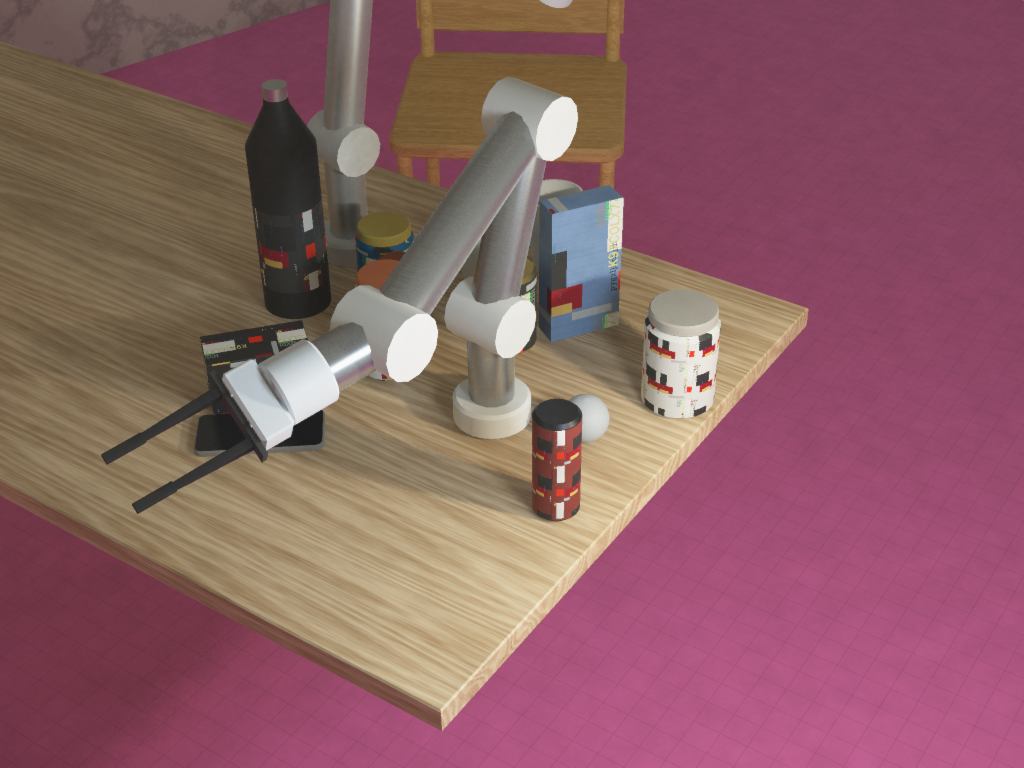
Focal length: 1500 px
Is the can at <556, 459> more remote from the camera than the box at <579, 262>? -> no
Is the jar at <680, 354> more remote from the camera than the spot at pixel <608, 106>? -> no
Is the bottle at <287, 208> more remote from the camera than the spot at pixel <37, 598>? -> no
